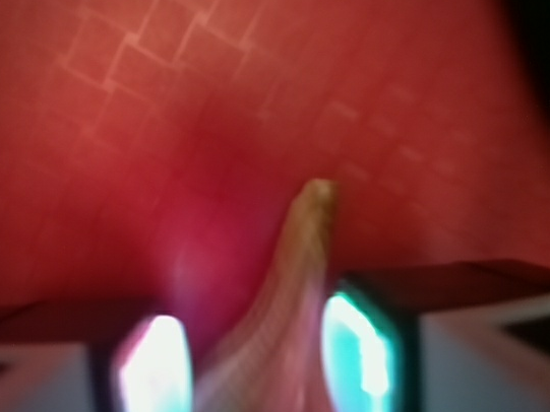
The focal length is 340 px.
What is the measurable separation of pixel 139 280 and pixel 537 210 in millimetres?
92

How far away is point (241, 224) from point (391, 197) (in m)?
0.032

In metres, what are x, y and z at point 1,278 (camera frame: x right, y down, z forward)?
(-0.056, 0.015, 0.062)

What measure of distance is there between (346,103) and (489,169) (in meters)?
0.037

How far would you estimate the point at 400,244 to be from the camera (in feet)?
0.247

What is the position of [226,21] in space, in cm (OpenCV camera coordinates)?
(-0.9, -3.4, 6.0)

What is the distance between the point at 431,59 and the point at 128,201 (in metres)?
0.067

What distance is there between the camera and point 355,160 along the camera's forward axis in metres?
0.069

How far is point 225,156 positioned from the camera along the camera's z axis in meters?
0.065

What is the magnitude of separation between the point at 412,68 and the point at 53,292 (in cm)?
8.7

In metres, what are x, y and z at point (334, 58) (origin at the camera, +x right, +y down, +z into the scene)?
(0.012, -0.029, 0.065)

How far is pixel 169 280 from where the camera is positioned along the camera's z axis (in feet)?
0.224

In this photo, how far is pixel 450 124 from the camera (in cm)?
7.1

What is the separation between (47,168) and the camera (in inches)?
2.34

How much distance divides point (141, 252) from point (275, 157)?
0.108 ft

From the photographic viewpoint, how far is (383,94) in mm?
68

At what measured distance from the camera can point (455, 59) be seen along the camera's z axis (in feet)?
0.225

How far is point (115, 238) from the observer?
2.55 inches
